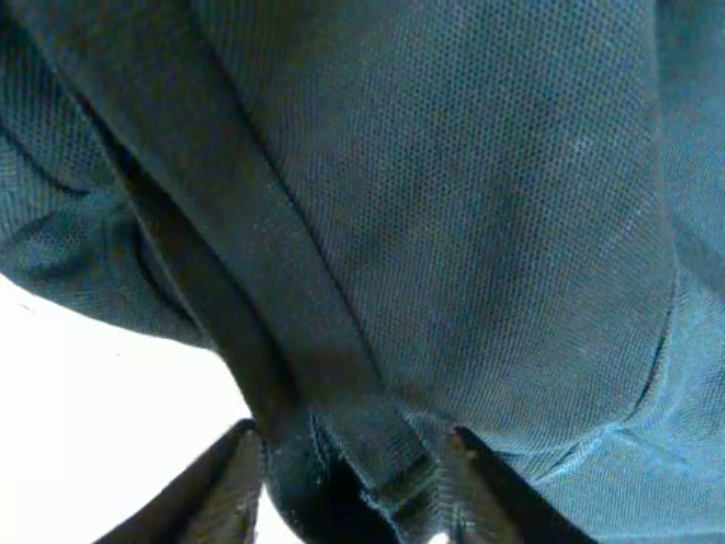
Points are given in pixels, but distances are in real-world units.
dist the spot at pixel (387, 204) to the spot at pixel (536, 115)? Answer in a sentence.
That's roughly 2.6 centimeters.

Depth estimate for the spot at pixel (73, 384), please. Answer in a sentence.
The camera is 12.6 centimeters from the spot at pixel (73, 384).

Give the depth of the spot at pixel (536, 115) relative to the camera. Answer in a sentence.
The depth is 7.2 centimeters.

Depth ordering question: the spot at pixel (387, 204) in front of the spot at pixel (706, 386) relative to the camera? (yes/no)
yes

the depth at the spot at pixel (443, 266)? Tell me briefly.
8.6 centimeters.

Need depth of the spot at pixel (327, 358) from the camera. Answer in a sentence.
The depth is 9.4 centimeters.

How far into the scene is the spot at pixel (719, 500), counting from the camera? Tell me briefly.
14.4 centimeters from the camera.

